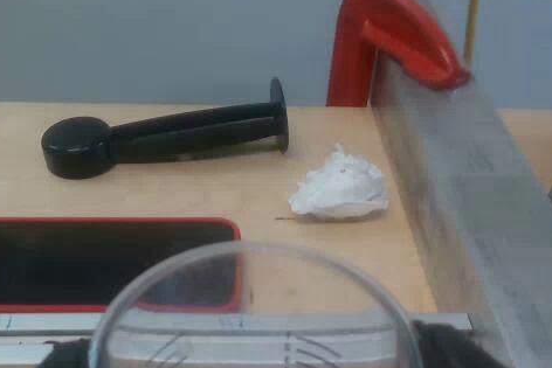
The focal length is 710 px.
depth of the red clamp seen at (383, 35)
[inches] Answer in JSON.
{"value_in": 18.2}

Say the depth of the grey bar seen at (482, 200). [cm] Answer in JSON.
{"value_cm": 33.9}

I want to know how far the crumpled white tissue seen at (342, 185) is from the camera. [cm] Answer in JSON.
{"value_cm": 39.0}

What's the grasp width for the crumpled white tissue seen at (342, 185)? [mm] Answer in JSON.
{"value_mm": 48}

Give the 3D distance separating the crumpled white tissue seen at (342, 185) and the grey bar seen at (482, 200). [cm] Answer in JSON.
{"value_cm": 7.8}

